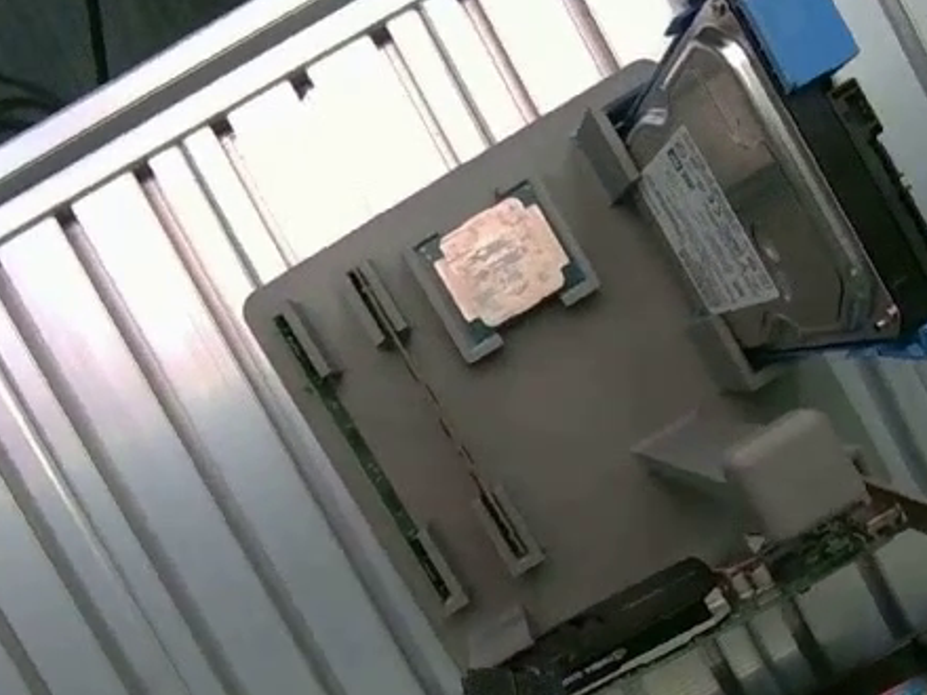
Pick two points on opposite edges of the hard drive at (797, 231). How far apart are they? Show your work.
True size: about 10.2 cm
Opposite edges: (683, 34), (863, 344)
Apparent size = sqrt((863 - 683)^2 + (344 - 34)^2) = 358 px
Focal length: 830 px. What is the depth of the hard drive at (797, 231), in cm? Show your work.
Depth = focal length * true size / apparent size = 830 * 10.2 / 358 = 23.6 cm
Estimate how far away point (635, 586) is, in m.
0.332
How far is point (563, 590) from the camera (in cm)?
36.1
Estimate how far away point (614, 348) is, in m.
0.356
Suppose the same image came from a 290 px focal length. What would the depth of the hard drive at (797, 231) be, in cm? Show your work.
Depth = focal length * true size / apparent size = 290 * 10.2 / 358 = 8.3 cm
